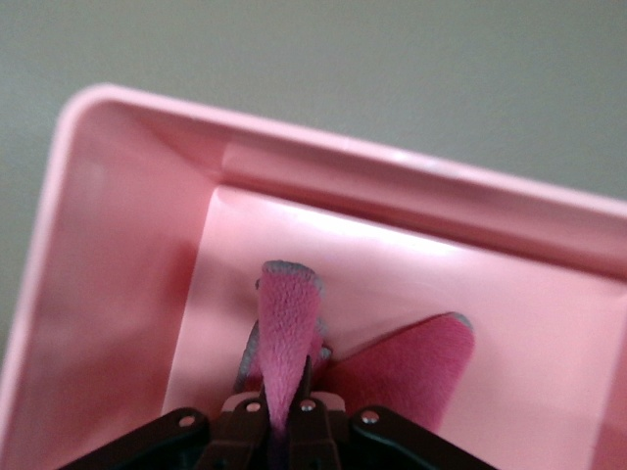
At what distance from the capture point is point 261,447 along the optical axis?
0.325ft

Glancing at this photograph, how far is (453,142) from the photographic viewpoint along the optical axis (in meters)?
0.199

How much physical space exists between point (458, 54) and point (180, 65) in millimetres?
149

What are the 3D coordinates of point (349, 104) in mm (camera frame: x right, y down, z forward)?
(18, -70, 201)

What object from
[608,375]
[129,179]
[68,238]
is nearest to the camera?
[68,238]

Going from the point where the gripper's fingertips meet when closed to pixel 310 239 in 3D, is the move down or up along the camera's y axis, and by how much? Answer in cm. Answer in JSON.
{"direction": "up", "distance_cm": 5.8}

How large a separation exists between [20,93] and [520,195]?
0.844ft

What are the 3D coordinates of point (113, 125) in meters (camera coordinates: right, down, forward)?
(-0.062, -0.034, 0.115)

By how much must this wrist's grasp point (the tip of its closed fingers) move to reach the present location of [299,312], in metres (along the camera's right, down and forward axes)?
(0.005, -0.032, -0.024)

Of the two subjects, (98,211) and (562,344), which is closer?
(98,211)

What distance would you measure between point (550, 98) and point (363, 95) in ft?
0.318

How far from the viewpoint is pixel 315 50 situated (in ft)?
0.665

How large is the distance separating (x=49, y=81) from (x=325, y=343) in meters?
0.211

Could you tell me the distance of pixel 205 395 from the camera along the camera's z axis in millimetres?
200

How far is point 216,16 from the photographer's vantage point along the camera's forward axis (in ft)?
0.676

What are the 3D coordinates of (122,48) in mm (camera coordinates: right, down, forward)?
(-107, -105, 209)

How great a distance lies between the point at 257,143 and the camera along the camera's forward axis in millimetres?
118

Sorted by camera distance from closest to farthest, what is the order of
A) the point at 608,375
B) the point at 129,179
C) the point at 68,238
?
the point at 68,238
the point at 129,179
the point at 608,375

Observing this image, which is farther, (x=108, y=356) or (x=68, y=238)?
(x=108, y=356)

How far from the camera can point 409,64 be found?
20.0 cm

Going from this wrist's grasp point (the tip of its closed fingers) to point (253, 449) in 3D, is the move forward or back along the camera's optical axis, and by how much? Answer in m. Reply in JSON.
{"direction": "back", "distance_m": 0.073}

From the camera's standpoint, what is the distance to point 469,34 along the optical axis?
0.199m

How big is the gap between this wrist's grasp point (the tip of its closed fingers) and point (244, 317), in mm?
47

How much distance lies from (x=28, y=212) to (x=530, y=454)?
302 millimetres

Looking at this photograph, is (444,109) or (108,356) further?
(444,109)

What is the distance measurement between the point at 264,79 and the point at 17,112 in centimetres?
14.1

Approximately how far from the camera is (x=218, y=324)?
199 mm
